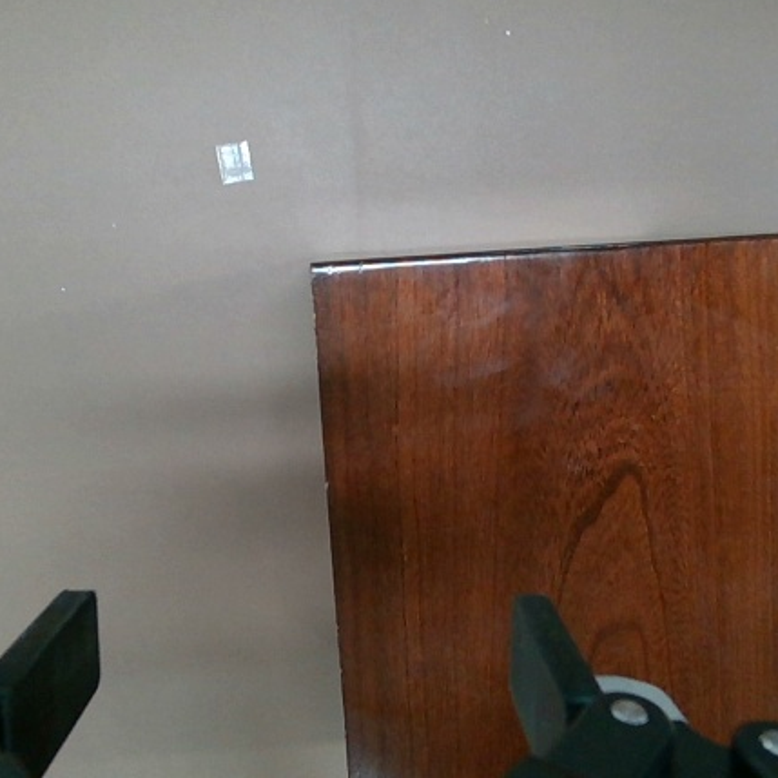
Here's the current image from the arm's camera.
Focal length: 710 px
[request] How far left/right must the TCP travel to sit in line with the small pale scrap?
[reply] Maybe 3.1 inches to the left.
[request] find the forward offset of the small pale scrap from the fingertips along the tool axis
[reply] About 15.3 inches.
[request] Looking at the wrist feed, should the fingers be moved up or down to point at the small pale scrap?
[reply] Camera frame says up.
